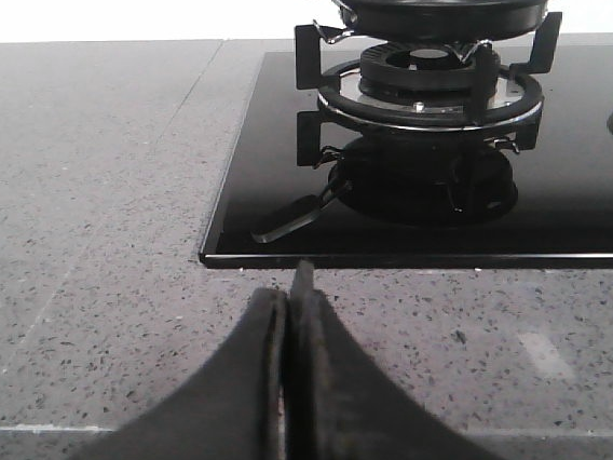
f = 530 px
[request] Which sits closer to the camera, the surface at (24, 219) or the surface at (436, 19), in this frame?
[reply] The surface at (24, 219).
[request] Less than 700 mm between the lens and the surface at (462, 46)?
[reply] Yes.
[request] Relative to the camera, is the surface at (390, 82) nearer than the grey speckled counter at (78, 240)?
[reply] No.
